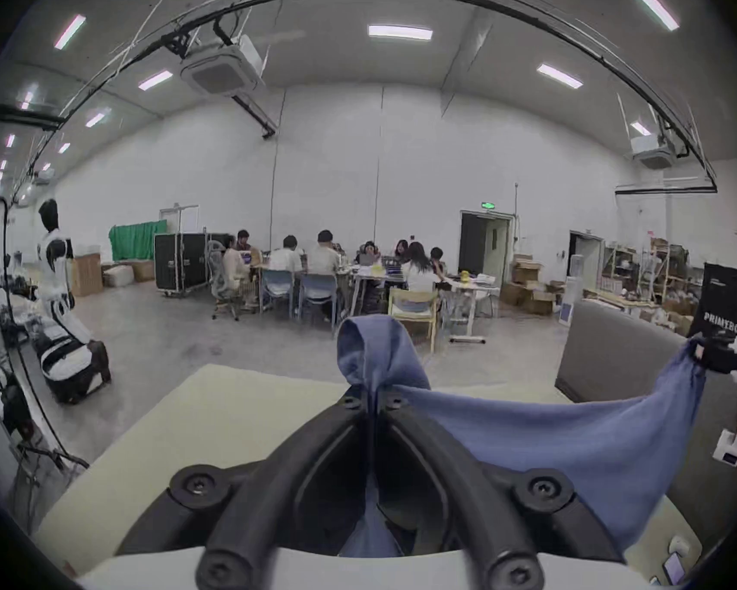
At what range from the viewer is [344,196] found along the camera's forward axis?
17.856 ft

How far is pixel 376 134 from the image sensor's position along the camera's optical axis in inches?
200.34

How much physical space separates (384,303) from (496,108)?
6.12 metres

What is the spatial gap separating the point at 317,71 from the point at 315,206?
139.60 inches

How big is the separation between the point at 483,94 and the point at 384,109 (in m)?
2.81

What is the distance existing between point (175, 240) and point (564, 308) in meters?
7.55

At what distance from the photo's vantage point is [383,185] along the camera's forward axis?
17.630ft

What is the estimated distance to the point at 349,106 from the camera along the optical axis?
4.92 metres

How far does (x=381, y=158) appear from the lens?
17.136 feet

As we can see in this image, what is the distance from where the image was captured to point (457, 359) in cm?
255.2

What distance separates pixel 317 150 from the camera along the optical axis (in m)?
5.19

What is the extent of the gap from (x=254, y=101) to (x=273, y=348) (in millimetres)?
4826

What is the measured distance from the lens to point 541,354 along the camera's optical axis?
8.586ft

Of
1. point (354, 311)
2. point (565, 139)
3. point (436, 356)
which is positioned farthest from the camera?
point (565, 139)

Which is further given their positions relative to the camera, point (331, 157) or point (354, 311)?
point (331, 157)

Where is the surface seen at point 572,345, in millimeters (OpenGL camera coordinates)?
(1092, -288, -1008)

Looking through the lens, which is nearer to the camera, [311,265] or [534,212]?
[311,265]

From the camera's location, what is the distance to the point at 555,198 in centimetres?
529.6

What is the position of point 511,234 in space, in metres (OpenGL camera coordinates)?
(3.739, 1.538, -5.571)

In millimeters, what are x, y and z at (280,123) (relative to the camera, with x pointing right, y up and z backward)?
(-2287, 4341, -5009)

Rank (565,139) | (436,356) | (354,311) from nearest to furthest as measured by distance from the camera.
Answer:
(436,356) → (354,311) → (565,139)

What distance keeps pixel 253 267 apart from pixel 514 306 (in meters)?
5.62

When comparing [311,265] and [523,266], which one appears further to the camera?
[523,266]
